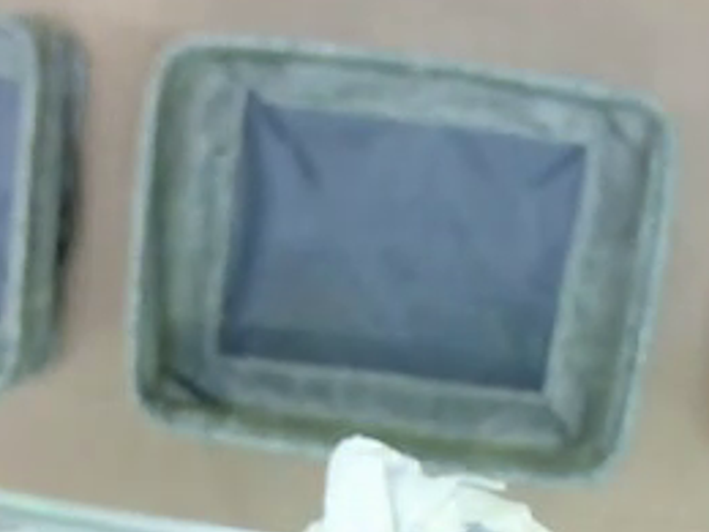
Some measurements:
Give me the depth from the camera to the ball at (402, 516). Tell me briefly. It's 6 inches away.
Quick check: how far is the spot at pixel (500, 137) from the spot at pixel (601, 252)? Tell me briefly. approx 4 inches
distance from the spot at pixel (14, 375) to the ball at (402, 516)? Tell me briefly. It's about 18 inches.
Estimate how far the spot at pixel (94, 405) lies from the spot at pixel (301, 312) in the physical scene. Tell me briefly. 6 inches
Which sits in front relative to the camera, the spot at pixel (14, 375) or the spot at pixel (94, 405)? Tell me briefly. I'd say the spot at pixel (14, 375).
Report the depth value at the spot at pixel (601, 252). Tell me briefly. It's 23 inches away.
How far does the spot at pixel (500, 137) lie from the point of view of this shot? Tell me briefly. Roughly 23 inches.
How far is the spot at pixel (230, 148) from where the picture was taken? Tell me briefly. Looks like 24 inches.
